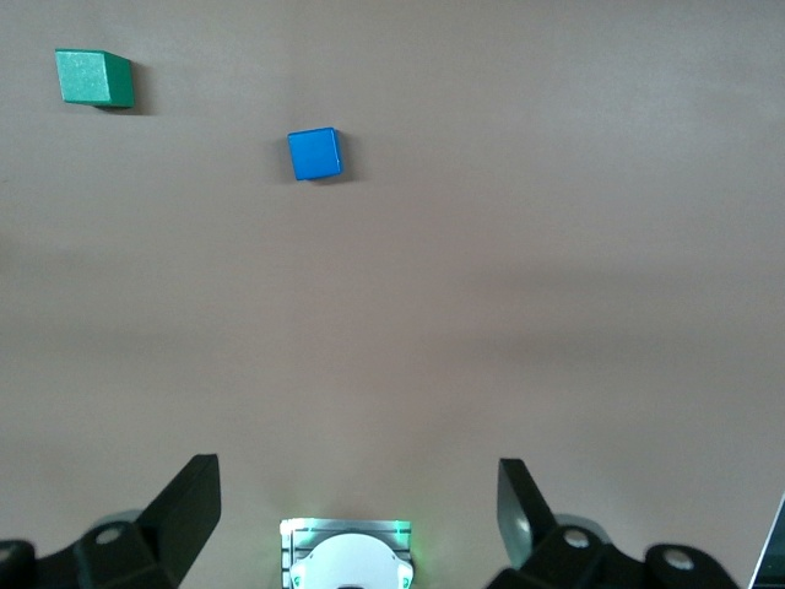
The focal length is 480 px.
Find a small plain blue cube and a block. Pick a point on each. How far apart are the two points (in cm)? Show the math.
Small plain blue cube: at (314, 147), depth ≈ 50.7 cm
Block: at (93, 76), depth ≈ 47.6 cm
Gap across the image ≈ 22.8 cm
Depth gap = 50.7 - 47.6 = 3.1 cm
Straight-line distance = √(gap across the image² + depth gap²) = √(22.8² + 3.1²) = 23.0 cm
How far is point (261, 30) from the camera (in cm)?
51.4
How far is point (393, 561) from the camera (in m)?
0.704
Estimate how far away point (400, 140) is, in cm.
55.2
